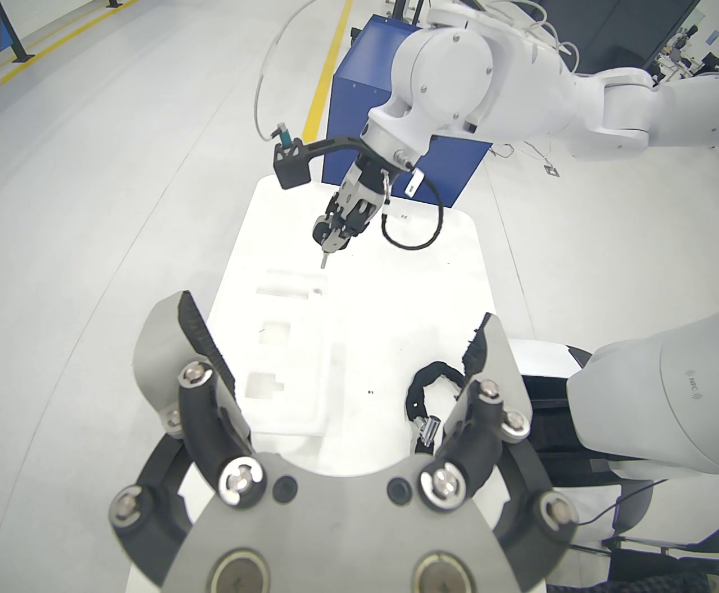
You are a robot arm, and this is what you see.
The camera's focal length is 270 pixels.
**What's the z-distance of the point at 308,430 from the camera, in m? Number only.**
0.39

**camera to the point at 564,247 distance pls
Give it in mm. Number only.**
1770

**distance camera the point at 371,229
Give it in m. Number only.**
0.67

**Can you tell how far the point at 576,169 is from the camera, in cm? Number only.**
233

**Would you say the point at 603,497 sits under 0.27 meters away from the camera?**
No

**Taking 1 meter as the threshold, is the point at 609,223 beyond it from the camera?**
Yes

